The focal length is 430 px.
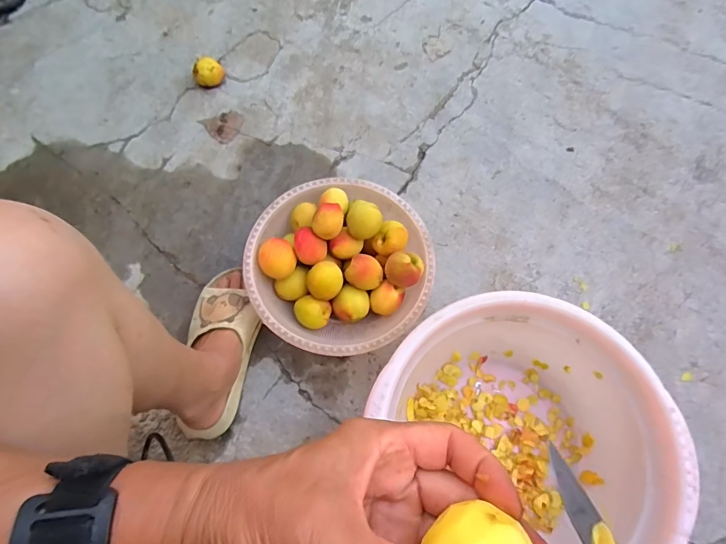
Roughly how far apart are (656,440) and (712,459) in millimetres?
210

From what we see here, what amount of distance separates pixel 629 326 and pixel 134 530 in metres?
0.742

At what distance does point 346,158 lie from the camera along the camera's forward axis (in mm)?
789

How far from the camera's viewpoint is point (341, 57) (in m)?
0.864

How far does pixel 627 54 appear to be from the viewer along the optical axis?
89.3 centimetres

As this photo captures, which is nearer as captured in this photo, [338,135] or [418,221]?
[418,221]

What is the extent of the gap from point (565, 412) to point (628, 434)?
9.4 centimetres

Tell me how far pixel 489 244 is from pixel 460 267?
6.9 cm

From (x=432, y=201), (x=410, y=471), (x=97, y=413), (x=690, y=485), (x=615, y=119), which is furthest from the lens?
(x=615, y=119)

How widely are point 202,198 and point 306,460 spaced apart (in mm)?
638

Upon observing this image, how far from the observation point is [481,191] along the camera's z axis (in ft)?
2.551

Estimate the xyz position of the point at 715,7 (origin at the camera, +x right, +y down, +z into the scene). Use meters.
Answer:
(0.786, -0.591, 0.950)

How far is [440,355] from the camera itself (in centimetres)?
64.9

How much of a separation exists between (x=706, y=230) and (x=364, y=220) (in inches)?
25.01

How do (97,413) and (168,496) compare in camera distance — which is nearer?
(168,496)

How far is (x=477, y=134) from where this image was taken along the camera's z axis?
32.31 inches

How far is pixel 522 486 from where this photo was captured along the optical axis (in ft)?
1.977

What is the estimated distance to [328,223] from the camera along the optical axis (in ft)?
2.005

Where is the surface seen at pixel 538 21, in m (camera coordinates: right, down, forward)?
(0.378, -0.541, 0.919)

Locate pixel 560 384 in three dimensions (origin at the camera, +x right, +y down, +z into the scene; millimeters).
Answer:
(300, 172, 647)

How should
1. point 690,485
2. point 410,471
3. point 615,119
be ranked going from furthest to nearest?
point 615,119 → point 690,485 → point 410,471

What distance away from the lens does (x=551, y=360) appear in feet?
2.112

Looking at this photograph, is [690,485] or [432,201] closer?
[690,485]
